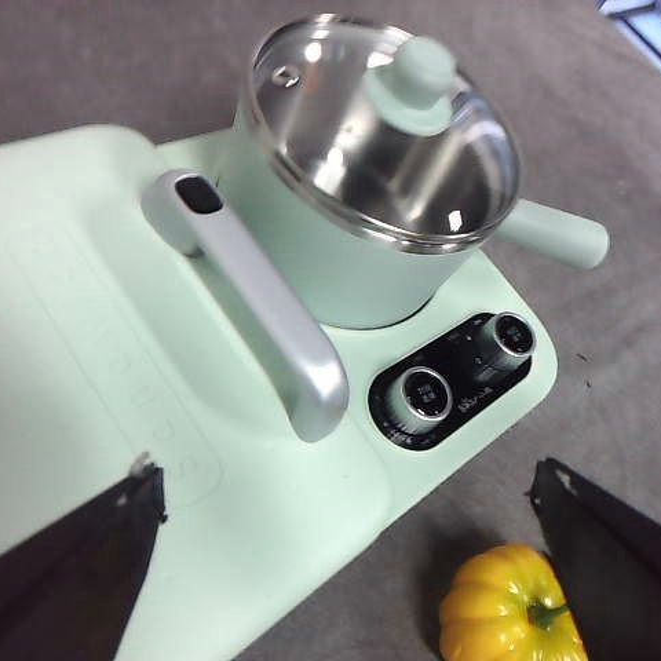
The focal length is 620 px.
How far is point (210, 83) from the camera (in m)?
0.511
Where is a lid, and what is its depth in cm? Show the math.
Pixel: (372, 124)
Edges: (267, 38), (499, 222)
Span in the image = sqrt((499 - 267)^2 + (222 - 38)^2) = 296 px
Real span ≈ 15.4 cm
Distance from the camera = focal length * real span / span in the image = 620 * 15.4 / 296 = 32.3 cm
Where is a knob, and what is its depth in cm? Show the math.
Pixel: (417, 398)
Edges: (393, 420), (444, 379)
Span in the image = sqrt((444 - 393)^2 + (420 - 379)^2) = 65 px
Real span ≈ 3.6 cm
Distance from the camera = focal length * real span / span in the image = 620 * 3.6 / 65 = 34.3 cm
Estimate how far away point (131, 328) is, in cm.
28.1
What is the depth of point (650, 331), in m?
0.561
